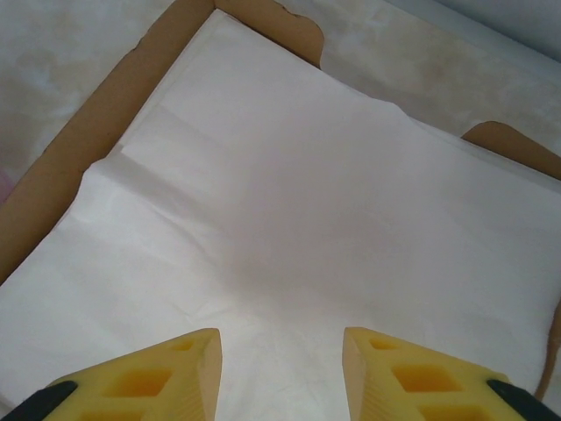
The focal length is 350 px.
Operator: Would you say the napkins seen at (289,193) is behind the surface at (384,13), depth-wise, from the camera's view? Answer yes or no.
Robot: no
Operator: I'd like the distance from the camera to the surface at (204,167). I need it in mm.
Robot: 155 mm
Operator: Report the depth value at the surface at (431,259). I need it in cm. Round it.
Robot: 14 cm
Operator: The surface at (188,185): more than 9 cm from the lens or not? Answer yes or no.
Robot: yes
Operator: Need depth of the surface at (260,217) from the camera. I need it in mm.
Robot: 149 mm
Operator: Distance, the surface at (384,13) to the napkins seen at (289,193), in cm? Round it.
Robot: 16 cm
